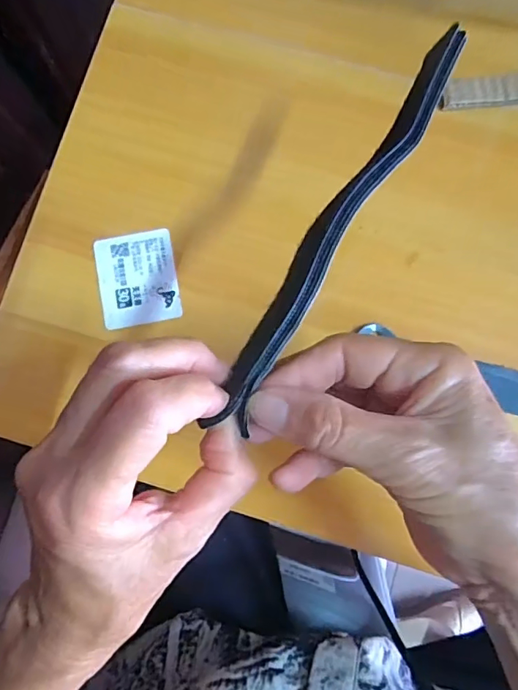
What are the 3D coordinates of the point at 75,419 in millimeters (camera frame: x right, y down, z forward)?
(-61, 25, 168)

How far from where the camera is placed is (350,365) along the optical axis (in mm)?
198

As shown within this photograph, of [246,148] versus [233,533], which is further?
[233,533]

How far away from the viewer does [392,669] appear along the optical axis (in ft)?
1.02

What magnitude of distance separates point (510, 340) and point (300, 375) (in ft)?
0.61

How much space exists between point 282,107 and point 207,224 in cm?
9.5

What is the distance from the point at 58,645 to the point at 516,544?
16.9cm

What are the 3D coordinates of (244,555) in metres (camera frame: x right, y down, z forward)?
(-0.012, 0.177, 0.425)

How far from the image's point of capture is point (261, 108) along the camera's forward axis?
0.34 m

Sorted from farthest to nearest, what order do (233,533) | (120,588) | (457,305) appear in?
(233,533)
(457,305)
(120,588)

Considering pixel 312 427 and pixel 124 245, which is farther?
pixel 124 245

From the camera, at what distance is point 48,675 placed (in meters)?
0.19

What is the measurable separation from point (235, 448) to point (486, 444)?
88mm

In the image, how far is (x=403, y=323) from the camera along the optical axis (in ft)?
1.05

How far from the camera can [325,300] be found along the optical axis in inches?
12.53

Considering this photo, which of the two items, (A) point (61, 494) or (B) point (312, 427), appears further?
(B) point (312, 427)

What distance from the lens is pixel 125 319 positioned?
0.32m

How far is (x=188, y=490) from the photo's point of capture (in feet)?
0.62

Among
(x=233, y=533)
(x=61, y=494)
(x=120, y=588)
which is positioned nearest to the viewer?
(x=61, y=494)

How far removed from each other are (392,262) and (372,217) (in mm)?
35

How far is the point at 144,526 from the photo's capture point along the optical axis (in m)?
0.18

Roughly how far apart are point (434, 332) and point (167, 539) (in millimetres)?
213

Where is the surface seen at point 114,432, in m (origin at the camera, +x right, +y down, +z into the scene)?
(-0.045, 0.027, 0.157)
